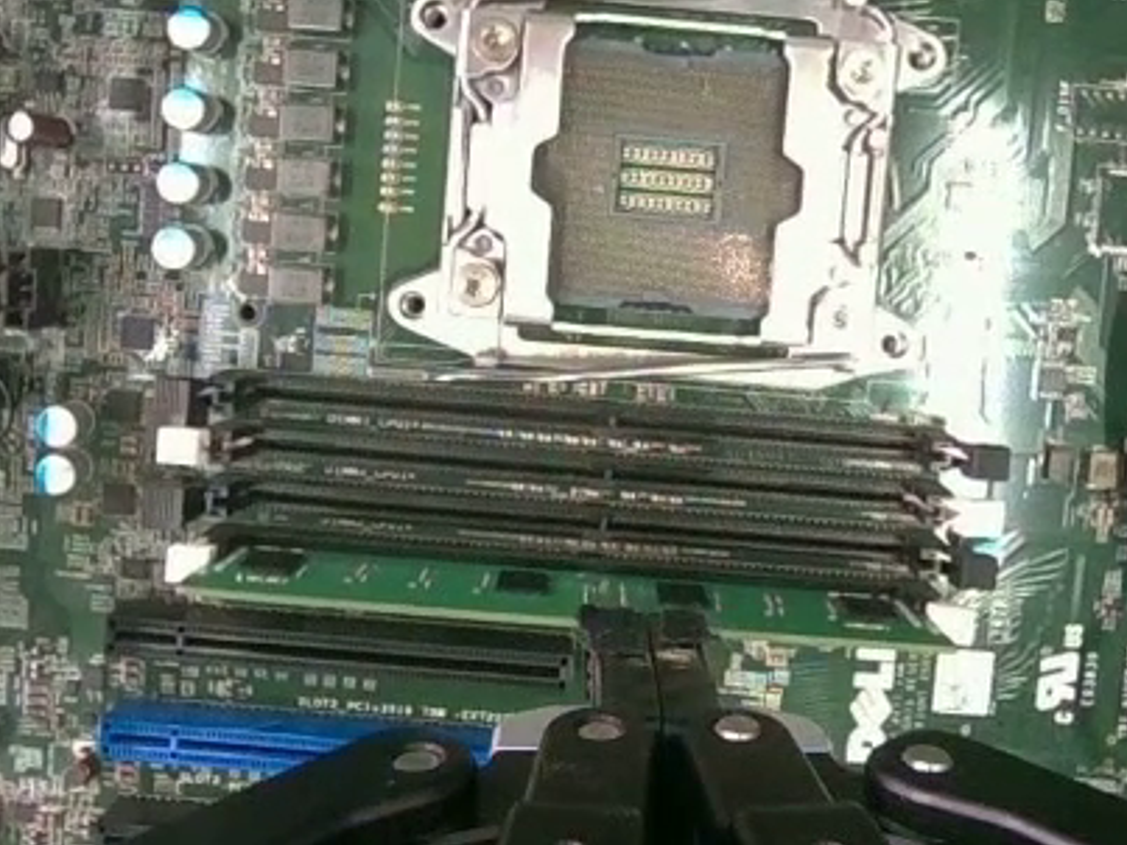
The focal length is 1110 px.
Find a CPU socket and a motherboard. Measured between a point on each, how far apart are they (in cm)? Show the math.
CPU socket: pixel (669, 144), depth ≈ 21.2 cm
Motherboard: pixel (569, 152), depth ≈ 21.2 cm
Gap in the image plane ≈ 1.9 cm
Depth gap = 21.2 − 21.2 = 0.0 cm
Total distance = √(gap in the image plane² + depth gap²) = √(1.9² + 0.0²) = 1.9 cm
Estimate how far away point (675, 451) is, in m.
0.217
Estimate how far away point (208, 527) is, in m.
0.213
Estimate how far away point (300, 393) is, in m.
0.215
